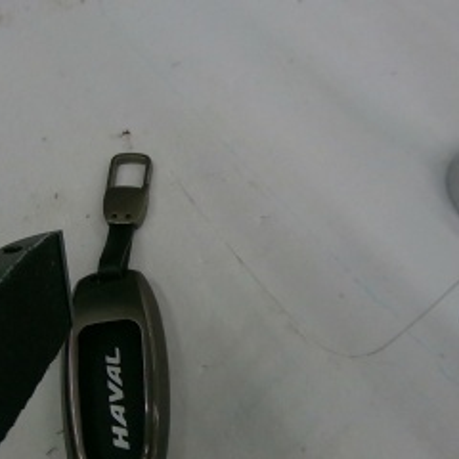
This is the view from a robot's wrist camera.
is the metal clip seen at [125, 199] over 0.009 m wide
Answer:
yes
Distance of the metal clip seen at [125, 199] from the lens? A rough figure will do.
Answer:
That's 20 cm.
